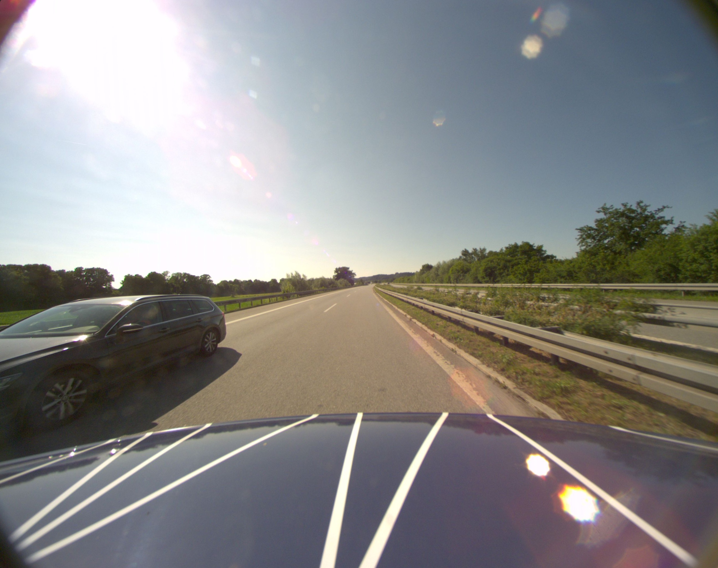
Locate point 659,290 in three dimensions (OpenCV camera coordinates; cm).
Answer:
(1580, 19, 1332)

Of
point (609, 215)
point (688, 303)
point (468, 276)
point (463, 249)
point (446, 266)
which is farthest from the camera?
point (463, 249)

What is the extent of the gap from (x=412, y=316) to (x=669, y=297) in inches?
545

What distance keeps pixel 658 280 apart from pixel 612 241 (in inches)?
778

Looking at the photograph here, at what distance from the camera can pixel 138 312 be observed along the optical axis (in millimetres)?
4291

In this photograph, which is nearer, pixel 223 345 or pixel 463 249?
pixel 223 345

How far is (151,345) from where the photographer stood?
4.09 m

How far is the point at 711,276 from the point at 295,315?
22501 mm

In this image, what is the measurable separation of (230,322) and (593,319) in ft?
42.6

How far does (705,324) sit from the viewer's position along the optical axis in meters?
3.27

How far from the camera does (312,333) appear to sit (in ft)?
28.7

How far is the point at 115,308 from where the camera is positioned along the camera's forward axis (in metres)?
4.48

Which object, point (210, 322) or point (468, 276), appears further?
point (468, 276)

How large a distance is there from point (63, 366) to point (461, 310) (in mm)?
7583

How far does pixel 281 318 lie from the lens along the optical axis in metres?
12.9

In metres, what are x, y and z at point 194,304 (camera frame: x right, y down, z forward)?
(-3.71, 0.39, 5.62)

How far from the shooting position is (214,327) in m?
5.87

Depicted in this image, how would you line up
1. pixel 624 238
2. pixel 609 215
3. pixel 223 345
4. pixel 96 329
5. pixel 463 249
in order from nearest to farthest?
pixel 96 329 → pixel 223 345 → pixel 624 238 → pixel 609 215 → pixel 463 249

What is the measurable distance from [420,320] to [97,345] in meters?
8.81

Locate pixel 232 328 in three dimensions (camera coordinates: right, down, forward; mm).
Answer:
(-5173, 1685, 10178)

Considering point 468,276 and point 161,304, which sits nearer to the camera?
point 161,304

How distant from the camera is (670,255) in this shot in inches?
602

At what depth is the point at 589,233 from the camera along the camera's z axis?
33560mm
